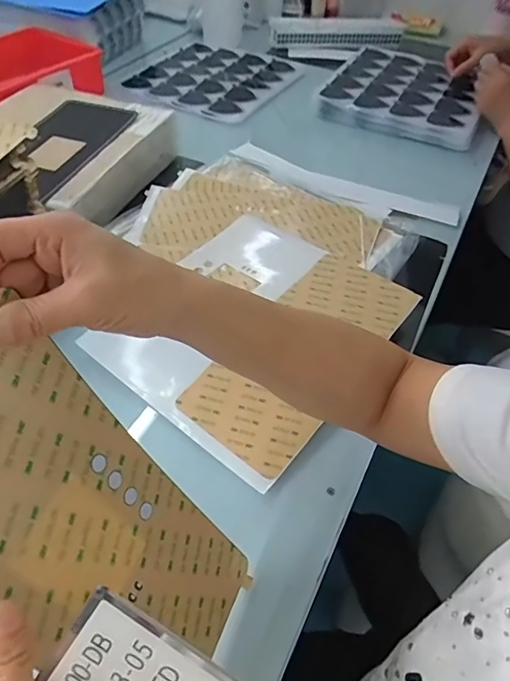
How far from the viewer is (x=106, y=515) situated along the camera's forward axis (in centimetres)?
30.2

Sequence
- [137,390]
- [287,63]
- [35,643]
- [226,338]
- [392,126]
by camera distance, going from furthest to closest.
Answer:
[287,63] → [392,126] → [137,390] → [226,338] → [35,643]

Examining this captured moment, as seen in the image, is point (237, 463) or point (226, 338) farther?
point (237, 463)

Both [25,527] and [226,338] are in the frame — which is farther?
[226,338]

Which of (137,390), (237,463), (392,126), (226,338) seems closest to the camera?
(226,338)

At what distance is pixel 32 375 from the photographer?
0.27 metres

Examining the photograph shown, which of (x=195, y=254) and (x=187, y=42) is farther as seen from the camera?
(x=187, y=42)

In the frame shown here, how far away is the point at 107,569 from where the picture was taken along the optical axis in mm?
297

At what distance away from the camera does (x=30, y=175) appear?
19.33 inches

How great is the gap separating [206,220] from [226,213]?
0.106 ft

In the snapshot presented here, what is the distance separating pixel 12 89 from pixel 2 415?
81.1cm

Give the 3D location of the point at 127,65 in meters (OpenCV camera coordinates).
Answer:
(-0.300, -0.648, 1.145)

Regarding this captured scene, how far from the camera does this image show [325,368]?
14.18 inches

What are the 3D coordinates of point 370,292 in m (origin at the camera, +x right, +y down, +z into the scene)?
(0.138, -0.057, 0.581)

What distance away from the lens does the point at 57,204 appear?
0.59 metres

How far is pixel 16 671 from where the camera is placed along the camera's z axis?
213 millimetres

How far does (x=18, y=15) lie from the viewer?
1039 mm

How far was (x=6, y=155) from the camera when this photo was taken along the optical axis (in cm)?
47.7

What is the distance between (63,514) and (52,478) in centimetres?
2.2

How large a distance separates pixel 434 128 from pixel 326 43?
472mm

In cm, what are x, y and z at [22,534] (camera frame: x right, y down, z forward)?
(-12.3, 10.3, 25.7)

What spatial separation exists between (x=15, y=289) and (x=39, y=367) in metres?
0.04

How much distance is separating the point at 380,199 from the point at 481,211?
0.968 ft
